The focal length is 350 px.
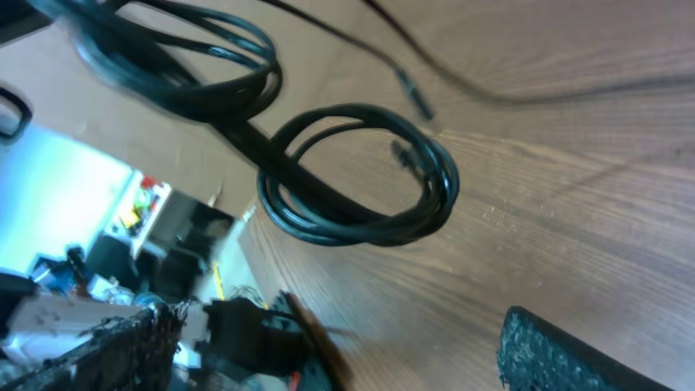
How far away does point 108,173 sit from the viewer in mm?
3325

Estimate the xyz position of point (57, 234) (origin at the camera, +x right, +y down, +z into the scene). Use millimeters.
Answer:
(-2693, 377, 3265)

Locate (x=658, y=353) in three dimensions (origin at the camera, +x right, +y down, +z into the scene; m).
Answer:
(0.216, 0.110, 0.241)

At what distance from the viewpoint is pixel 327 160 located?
0.768 m

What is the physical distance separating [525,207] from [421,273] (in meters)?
0.142

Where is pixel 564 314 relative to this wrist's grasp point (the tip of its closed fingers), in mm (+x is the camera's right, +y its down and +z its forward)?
(186, 67, 200)

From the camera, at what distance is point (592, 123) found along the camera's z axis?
1.135 feet

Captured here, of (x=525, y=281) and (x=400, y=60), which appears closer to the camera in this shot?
(x=525, y=281)

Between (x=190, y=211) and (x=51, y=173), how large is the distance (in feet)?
3.965

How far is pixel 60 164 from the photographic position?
3.139 metres

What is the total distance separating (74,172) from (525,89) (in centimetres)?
387.1

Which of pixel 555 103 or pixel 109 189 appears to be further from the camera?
pixel 109 189

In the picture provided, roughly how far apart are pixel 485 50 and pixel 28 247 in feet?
13.619

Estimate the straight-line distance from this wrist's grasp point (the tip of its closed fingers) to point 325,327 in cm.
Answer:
46.8

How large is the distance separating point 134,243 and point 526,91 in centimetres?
373.9

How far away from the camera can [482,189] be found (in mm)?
416

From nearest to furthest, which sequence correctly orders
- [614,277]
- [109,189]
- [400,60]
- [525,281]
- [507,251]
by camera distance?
[614,277]
[525,281]
[507,251]
[400,60]
[109,189]

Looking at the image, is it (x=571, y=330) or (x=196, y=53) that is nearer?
(x=571, y=330)

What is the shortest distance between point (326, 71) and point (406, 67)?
0.382m

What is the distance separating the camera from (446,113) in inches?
20.64

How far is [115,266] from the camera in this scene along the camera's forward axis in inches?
124.48

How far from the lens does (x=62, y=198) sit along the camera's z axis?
10.533ft

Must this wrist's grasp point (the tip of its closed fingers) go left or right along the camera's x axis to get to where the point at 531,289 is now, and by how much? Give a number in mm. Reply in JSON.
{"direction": "right", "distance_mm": 173}

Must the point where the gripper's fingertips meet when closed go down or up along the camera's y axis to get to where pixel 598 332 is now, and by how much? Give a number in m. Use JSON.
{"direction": "down", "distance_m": 0.073}

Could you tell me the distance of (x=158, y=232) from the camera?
348.7 centimetres

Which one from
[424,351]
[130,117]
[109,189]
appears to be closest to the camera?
[424,351]

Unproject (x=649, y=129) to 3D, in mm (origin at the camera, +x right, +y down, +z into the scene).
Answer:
(267, -56, 304)
